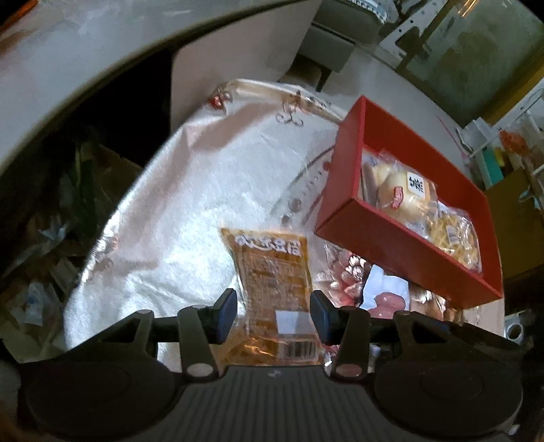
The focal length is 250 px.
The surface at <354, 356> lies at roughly 2.6 inches from the camera.
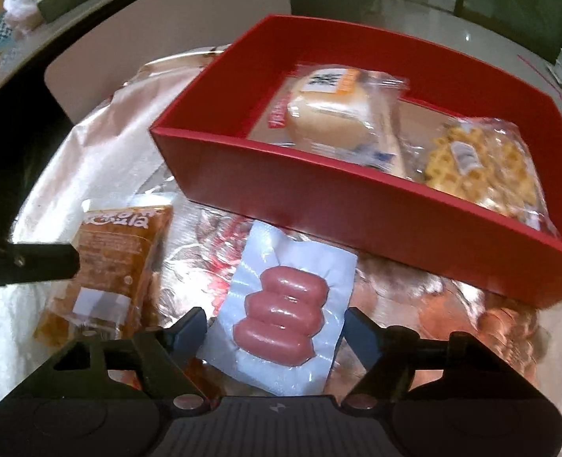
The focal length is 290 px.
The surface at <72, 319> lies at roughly 5.4 inches from the camera.
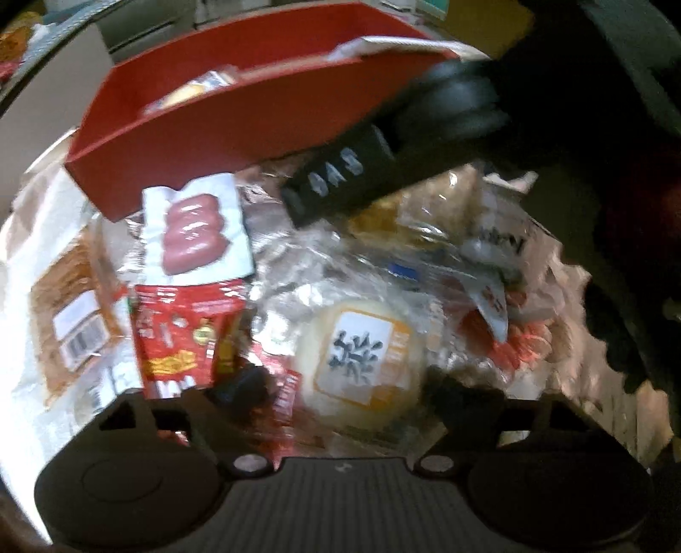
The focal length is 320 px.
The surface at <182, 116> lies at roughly 6.2 inches from the camera.
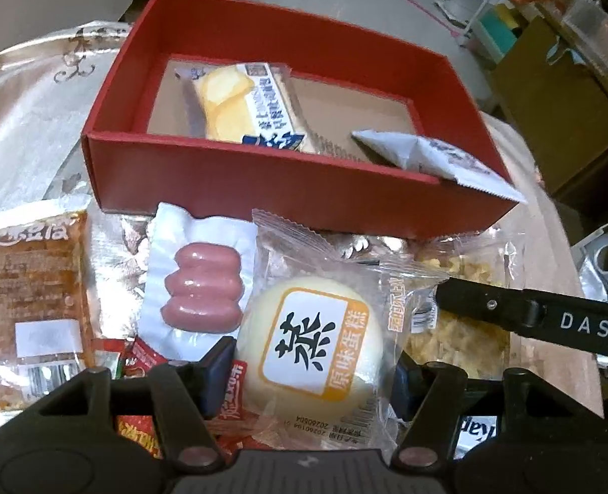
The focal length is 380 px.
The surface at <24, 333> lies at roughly 5.6 inches from the camera.
